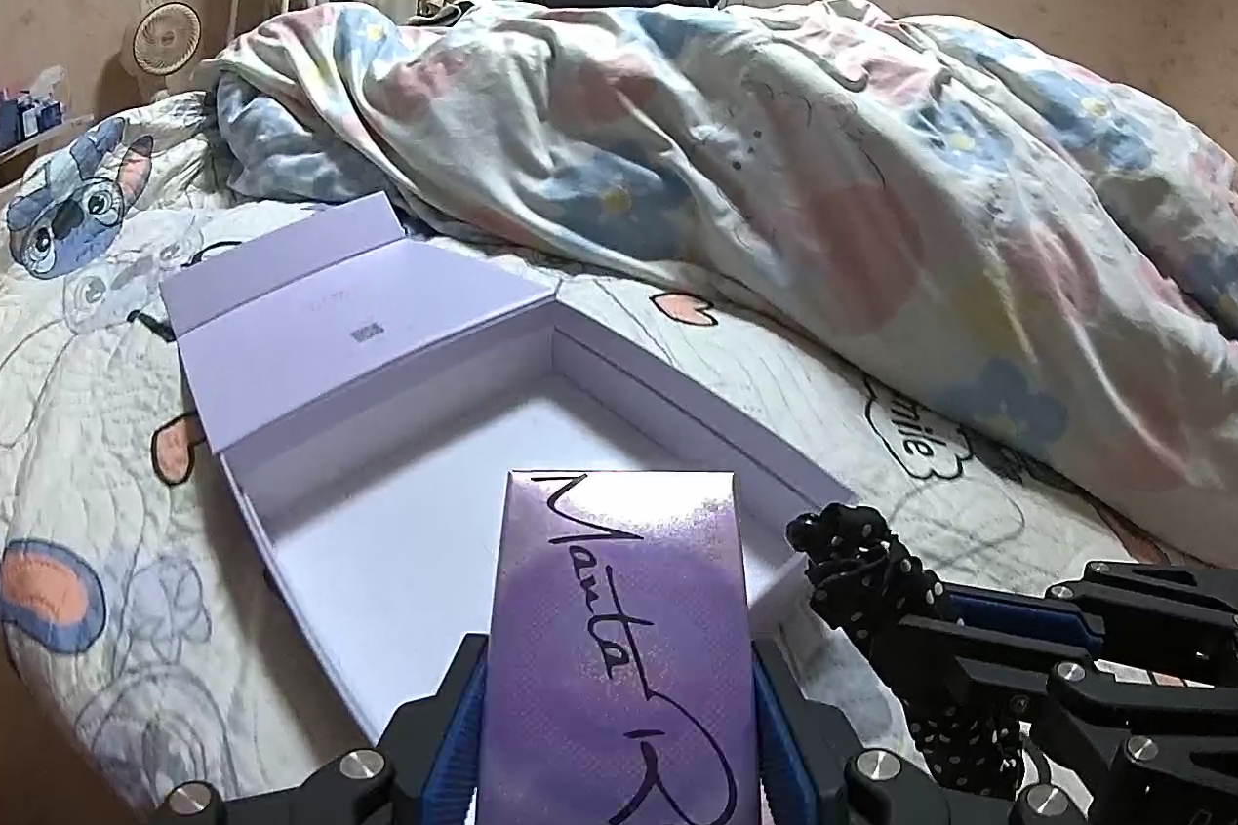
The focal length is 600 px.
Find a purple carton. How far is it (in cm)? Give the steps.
Location: (622, 694)
Edges: (486, 686), (754, 689)
Apparent span = √((754 − 486)² + (689 − 686)²) = 268 px
True span ≈ 4.8 cm
Depth = focal length × true span / apparent span = 600 × 4.8 / 268 = 10.7 cm
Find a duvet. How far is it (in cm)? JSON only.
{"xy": [813, 158], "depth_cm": 40.5}
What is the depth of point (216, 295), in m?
0.39
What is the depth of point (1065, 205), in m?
0.36
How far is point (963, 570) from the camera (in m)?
0.33
